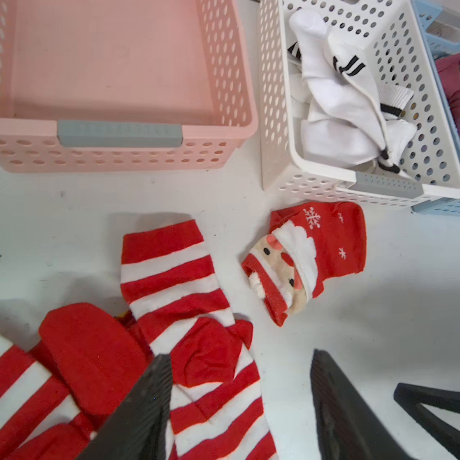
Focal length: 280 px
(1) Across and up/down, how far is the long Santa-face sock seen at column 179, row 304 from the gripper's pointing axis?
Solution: left: 2.1 inches / down: 3.0 inches
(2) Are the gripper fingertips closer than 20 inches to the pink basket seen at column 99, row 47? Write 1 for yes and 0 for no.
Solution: 1
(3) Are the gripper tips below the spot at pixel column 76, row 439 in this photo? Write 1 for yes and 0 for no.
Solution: 0
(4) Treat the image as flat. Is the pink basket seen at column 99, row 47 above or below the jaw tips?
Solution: above
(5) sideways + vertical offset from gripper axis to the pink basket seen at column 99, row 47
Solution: left: 6.1 inches / up: 3.9 inches
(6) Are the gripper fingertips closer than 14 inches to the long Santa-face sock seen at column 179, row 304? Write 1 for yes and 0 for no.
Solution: 1
